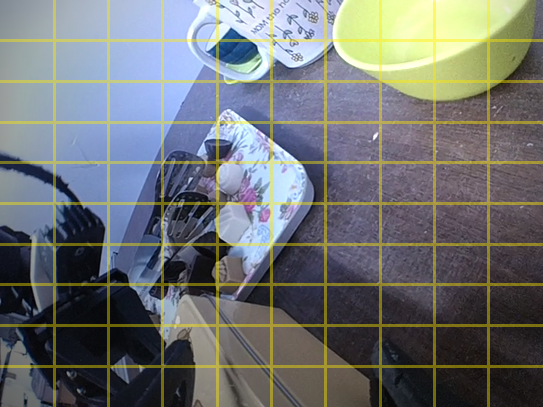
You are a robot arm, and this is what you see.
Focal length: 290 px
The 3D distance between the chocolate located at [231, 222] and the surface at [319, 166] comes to 8.2 centimetres.
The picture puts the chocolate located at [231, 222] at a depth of 22.3 centimetres.
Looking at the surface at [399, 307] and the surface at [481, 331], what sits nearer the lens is the surface at [481, 331].
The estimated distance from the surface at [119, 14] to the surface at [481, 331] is 82.5 centimetres.
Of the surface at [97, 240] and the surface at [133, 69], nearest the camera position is the surface at [97, 240].
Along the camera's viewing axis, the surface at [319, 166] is 19.1 centimetres out.
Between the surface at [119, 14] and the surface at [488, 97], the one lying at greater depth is the surface at [119, 14].
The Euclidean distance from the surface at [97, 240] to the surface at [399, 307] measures 16.1 centimetres.
